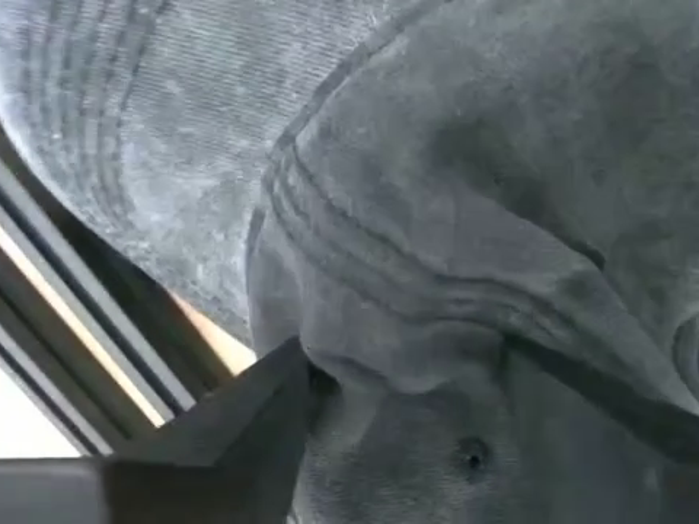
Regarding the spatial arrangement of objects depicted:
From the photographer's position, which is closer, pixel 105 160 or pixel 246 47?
pixel 246 47

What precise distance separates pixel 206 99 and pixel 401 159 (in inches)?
1.58

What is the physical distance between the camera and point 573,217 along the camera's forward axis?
9.5 cm

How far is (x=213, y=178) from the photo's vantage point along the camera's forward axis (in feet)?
0.332

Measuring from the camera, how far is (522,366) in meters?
0.090

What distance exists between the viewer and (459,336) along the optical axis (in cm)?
8.9

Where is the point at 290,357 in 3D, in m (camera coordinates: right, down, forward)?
(-0.011, 0.018, 0.091)

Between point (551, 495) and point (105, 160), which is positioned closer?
point (551, 495)

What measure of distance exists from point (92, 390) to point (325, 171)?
163 mm

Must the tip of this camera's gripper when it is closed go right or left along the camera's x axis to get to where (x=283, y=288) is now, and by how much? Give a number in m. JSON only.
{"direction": "left", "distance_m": 0.025}

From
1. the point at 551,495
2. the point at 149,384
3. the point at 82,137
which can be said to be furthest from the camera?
the point at 149,384

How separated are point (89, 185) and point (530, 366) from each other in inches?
4.10

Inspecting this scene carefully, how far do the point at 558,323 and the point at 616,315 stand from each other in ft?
0.038

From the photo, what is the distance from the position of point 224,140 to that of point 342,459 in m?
0.068

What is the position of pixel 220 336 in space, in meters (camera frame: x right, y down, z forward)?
(-0.048, 0.028, 0.175)

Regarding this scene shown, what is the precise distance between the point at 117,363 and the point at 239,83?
137 mm

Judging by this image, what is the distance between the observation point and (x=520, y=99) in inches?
3.26

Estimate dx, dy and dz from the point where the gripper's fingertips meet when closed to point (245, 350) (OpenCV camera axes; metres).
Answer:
(-0.050, 0.012, 0.065)

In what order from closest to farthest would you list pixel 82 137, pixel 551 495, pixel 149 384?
pixel 551 495 < pixel 82 137 < pixel 149 384

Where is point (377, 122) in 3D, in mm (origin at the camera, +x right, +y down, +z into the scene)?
(5, -25, 84)

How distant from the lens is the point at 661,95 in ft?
0.272

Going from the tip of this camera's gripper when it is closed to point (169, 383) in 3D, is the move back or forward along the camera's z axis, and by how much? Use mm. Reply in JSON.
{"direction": "forward", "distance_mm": 68}

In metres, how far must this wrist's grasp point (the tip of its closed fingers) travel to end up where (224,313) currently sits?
0.044

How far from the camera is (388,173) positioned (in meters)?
0.085

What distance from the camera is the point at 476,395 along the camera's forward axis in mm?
91

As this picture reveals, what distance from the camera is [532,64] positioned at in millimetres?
80

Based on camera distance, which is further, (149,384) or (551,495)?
(149,384)
